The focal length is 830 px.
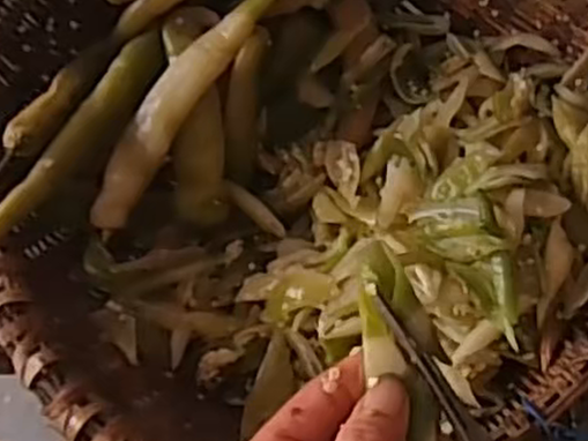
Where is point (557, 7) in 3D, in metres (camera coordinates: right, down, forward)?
(0.156, -0.126, 0.469)

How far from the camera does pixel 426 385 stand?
0.302 meters

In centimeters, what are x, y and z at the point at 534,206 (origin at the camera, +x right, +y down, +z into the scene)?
(12.1, -0.7, 40.4)

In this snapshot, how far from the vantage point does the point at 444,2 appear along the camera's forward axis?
505 mm

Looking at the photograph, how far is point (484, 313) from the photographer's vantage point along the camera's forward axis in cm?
39.3

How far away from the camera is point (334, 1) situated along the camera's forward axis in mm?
492

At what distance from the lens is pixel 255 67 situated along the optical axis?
472 millimetres

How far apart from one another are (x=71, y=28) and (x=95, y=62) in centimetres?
3.0

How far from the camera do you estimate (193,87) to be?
458 millimetres

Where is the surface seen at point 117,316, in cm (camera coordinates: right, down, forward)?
(-8.9, 5.0, 47.2)

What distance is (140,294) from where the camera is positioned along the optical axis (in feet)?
1.561

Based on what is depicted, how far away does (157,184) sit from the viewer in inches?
19.69

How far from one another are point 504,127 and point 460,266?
88 mm

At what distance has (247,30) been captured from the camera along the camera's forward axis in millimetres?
450

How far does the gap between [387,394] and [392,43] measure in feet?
0.848

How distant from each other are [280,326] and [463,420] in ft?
0.525

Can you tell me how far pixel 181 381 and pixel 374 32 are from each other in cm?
22.7
